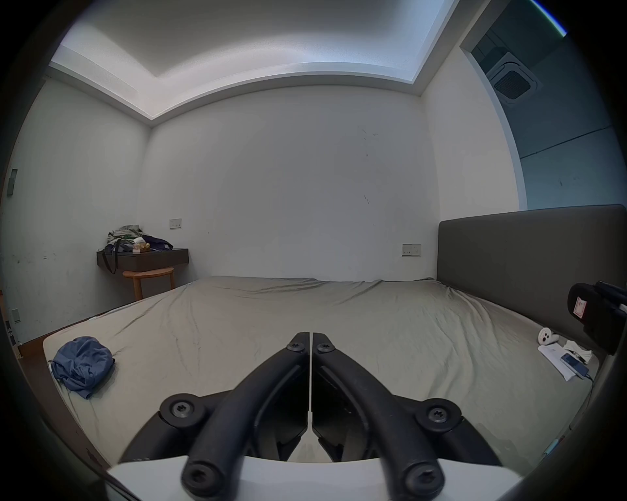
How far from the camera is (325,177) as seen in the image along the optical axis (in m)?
1.420

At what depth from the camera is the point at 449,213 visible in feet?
4.044

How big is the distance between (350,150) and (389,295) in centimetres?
117.3

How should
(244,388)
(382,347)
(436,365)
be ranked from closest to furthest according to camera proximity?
(244,388) < (436,365) < (382,347)

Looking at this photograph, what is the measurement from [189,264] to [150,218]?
0.815 metres

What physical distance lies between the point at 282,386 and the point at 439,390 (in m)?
0.473

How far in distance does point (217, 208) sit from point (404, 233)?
63.75 inches

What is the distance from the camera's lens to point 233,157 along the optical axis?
1.451m

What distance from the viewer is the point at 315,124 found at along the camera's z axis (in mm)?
1387

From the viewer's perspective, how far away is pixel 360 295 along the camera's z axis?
1.087 meters

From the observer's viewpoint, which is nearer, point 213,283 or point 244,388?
point 244,388

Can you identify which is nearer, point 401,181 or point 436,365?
point 436,365

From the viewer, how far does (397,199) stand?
1.394m

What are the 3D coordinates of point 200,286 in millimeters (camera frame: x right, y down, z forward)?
(-811, 248, 1165)

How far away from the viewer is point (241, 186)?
1.467 m

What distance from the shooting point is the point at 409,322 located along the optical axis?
68.3cm

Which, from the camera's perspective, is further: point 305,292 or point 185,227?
point 185,227

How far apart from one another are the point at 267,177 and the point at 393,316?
1.369 metres

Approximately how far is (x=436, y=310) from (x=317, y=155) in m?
1.395

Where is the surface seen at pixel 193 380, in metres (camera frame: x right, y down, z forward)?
(-0.299, 0.319, 0.324)

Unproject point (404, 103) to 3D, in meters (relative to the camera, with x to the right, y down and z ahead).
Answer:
(0.891, -1.464, 1.307)

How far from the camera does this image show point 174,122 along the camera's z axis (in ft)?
4.791

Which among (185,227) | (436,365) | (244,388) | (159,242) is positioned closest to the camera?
(244,388)
